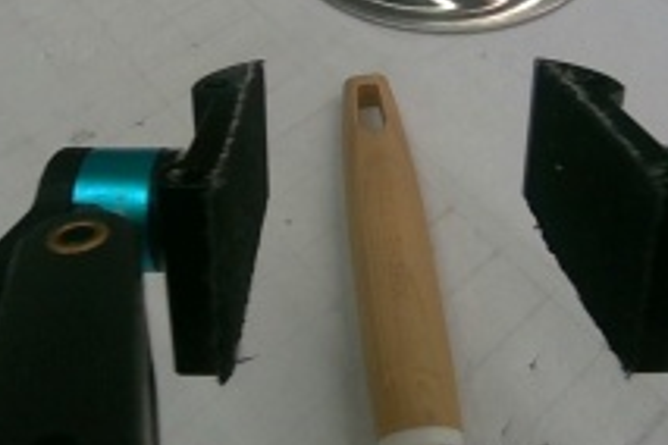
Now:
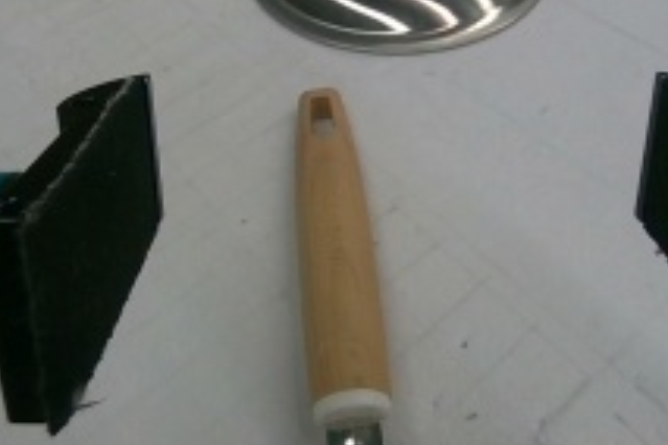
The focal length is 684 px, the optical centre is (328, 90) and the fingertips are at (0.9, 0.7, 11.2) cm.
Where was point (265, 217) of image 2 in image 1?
[311, 217]
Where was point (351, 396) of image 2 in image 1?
[423, 433]
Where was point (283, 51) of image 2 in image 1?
[322, 28]
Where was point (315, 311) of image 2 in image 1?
[378, 335]
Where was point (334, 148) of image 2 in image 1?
[386, 146]
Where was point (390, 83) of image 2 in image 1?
[440, 66]
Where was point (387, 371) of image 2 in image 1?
[455, 398]
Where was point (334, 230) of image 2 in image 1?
[392, 241]
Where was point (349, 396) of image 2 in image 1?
[421, 434]
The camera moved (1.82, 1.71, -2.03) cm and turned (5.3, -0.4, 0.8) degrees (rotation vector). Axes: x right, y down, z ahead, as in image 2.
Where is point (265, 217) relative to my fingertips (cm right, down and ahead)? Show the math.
Match in image 1: (311, 217)
Lens distortion: small
Corrected for the turn = (311, 217) rotated by (-5.3, 0.4, -0.8) degrees = (318, 284)
Parallax in y = 284 - 217 = 67 px
Pixels from centre = 284 - 90 = 194 px
Depth = (focal length × move down - pixels from centre × move ahead) / parallax = (684 × 1.71 - 194 × (-2.03)) / 67 = (1169.64 - (-393.82)) / 67 = 1563.46 / 67 = 23.3 cm
Right of the camera = (x - centre x) × depth / focal length = (265 - 328) × 23.3 / 684 = -2.1 cm
Down from the camera = (y - centre y) × depth / focal length = (217 - 90) × 23.3 / 684 = 4.3 cm
Offset = (right, down, depth) - fingertips = (-2.1, 4.3, 23.3) - (0.9, 0.7, 11.2) = (-3.0, 3.6, 12.1) cm
Between the fingers? no
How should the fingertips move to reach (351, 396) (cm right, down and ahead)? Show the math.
Match in image 1: (423, 433)
Lens distortion: small
Corrected for the turn = (423, 433) rotated by (-5.3, 0.4, -0.8) degrees = (439, 515)
Parallax in y = 515 - 396 = 119 px
Pixels from centre = 515 - 90 = 425 px
Depth = (focal length × move down - pixels from centre × move ahead) / parallax = (684 × 1.71 - 425 × (-2.03)) / 119 = (1169.64 - (-862.75)) / 119 = 2032.39 / 119 = 17.1 cm
Right of the camera = (x - centre x) × depth / focal length = (351 - 328) × 17.1 / 684 = 0.6 cm
Down from the camera = (y - centre y) × depth / focal length = (396 - 90) × 17.1 / 684 = 7.7 cm
Offset = (right, down, depth) - fingertips = (0.6, 7.7, 17.1) - (0.9, 0.7, 11.2) = (-0.3, 7.0, 5.9) cm
Between the fingers? no
